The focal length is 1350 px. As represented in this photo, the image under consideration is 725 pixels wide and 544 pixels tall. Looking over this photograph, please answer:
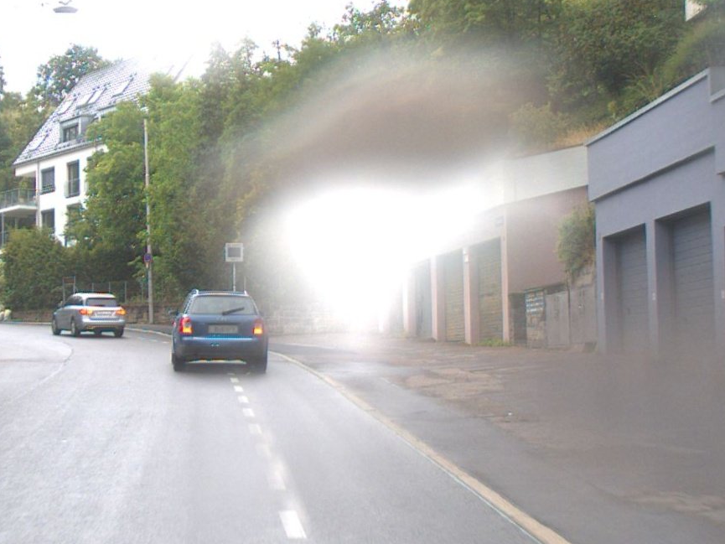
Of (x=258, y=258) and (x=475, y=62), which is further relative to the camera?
(x=258, y=258)

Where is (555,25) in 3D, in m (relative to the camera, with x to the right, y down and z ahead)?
(5.50, -6.75, 39.47)

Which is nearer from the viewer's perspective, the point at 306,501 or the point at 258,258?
the point at 306,501

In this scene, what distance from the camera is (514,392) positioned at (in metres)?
18.5

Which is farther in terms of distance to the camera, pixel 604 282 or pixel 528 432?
pixel 604 282

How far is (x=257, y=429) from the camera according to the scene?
14038mm

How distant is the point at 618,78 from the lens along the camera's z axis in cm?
4042

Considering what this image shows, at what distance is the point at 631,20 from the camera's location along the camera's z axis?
35.6 meters

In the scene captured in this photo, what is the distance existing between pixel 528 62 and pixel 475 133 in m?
9.61

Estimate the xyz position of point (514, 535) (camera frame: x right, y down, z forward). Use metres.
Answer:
(0.92, 1.54, 8.39)

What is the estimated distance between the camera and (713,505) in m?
9.27

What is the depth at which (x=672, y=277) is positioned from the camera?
74.4 feet

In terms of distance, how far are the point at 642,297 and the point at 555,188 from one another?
8561mm

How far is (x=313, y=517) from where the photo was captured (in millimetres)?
8863

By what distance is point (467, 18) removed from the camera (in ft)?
124

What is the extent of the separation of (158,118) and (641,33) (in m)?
37.5

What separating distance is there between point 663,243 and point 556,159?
10.3 meters

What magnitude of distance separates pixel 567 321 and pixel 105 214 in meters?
42.6

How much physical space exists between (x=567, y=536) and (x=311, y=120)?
60.4 m

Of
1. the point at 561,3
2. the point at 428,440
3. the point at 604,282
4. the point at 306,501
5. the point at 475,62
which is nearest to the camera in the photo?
the point at 306,501

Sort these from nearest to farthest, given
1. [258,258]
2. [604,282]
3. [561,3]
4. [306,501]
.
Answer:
[306,501] < [604,282] < [561,3] < [258,258]

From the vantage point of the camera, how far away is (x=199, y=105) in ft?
187

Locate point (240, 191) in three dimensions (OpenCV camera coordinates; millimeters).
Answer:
(-4561, -2841, 50129)
